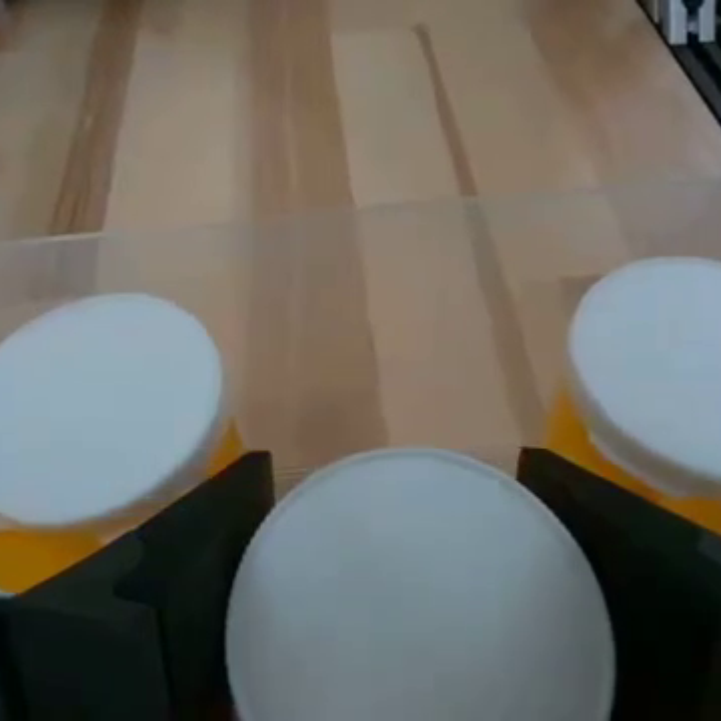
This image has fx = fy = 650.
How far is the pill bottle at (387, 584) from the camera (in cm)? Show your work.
Real size ~ 4.0 cm
Edge pixels: (233, 584), (599, 584)
Size in the image = 599 - 233 = 366 px
Distance from the camera = focal length * real size / size in the image = 650 * 4.0 / 366 = 7.1 cm
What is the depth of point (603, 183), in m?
0.230
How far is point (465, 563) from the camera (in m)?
0.070
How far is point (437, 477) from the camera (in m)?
0.075
